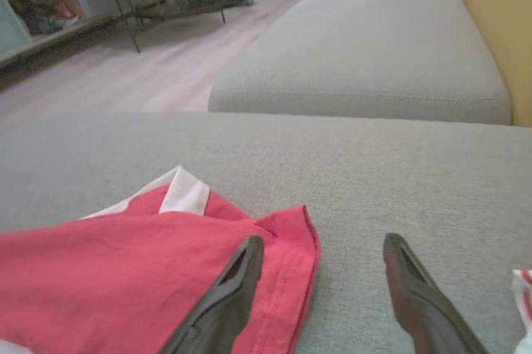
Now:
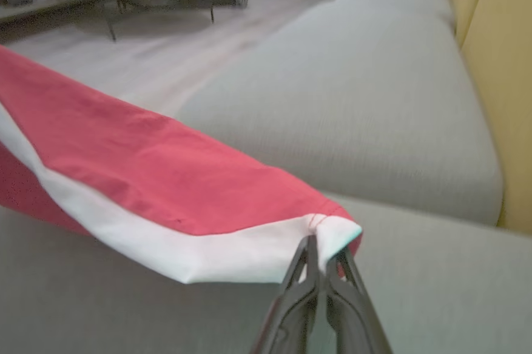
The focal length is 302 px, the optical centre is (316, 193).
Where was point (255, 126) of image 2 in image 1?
[282, 79]
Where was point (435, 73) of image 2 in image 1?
[439, 20]
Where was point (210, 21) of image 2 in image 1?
[222, 22]
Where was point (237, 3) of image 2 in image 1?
[244, 1]
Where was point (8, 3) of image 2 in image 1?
[42, 32]
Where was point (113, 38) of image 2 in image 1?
[138, 50]
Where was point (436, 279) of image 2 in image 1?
[444, 144]
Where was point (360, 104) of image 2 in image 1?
[370, 50]
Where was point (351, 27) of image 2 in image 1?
out of view
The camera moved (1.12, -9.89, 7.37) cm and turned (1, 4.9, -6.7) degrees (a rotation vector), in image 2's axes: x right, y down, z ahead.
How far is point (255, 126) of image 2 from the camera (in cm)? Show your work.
Match in image 1: (282, 79)
Lens distortion: small
Corrected for the turn = (282, 79) rotated by (-1, -4.9, 6.7) degrees = (269, 79)
Shift in y = 79 - 126 = -47 px
Pixels from centre = 79 - 193 = -114 px
Depth = (focal length × move down - pixels from centre × move ahead) / shift = (302 × (-9.89) - (-114) × 7.37) / (-47) = (-2986.78 - (-840.18)) / (-47) = -2146.6 / (-47) = 45.7 cm
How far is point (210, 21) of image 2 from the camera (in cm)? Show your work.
Match in image 1: (222, 22)
Lens distortion: small
Corrected for the turn = (222, 22) rotated by (-1, -4.9, 6.7) degrees = (215, 13)
Shift in y = 13 - 21 = -8 px, too small to triangulate
Estimated depth ≈ 203.9 cm
